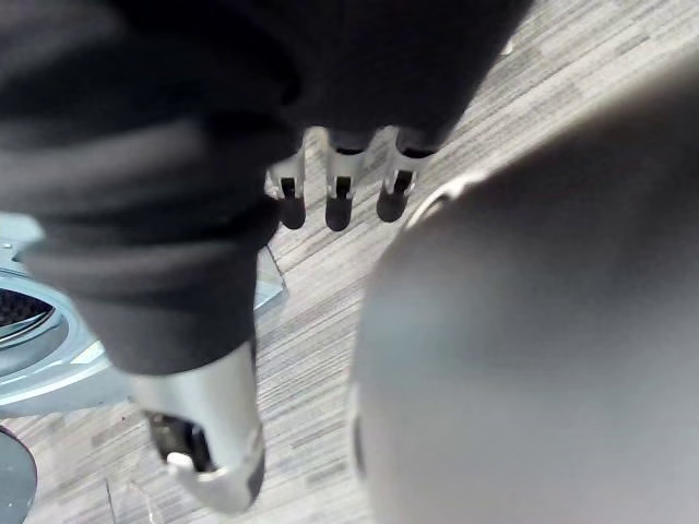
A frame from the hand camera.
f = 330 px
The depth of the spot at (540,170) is ten centimetres.
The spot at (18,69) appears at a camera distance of three centimetres.
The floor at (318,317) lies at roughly sixty-seven centimetres from the camera.
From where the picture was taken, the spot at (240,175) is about five centimetres away.
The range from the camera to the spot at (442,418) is eight centimetres.
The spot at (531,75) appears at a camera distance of fifty-eight centimetres.
